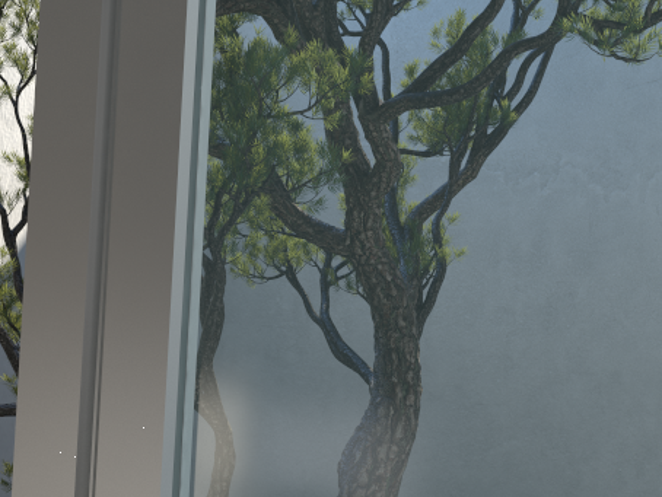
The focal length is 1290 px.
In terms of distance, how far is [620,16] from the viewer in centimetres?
32

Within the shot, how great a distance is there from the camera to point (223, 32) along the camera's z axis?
0.35 m

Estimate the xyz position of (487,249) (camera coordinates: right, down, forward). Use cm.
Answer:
(4, 0, 32)

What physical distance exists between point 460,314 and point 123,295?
88 mm

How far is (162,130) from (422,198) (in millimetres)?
70

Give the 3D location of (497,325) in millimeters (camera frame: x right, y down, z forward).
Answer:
(42, 19, 323)

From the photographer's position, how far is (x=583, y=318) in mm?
317

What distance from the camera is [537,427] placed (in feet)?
1.04

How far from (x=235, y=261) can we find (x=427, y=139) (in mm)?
60

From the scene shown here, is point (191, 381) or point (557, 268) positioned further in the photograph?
point (191, 381)

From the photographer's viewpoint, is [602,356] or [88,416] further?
[88,416]

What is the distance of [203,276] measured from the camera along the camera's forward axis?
0.34 m

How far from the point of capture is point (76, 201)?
341mm

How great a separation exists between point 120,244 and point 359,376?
0.23 feet

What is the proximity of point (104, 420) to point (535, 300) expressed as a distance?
115 millimetres

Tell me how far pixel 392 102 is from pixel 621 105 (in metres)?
0.06

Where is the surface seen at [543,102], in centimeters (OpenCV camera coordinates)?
(5, -4, 32)

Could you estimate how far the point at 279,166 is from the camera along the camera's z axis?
34 cm

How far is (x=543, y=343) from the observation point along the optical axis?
0.32 metres

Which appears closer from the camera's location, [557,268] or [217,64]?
[557,268]

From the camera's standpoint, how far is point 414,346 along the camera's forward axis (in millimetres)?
327
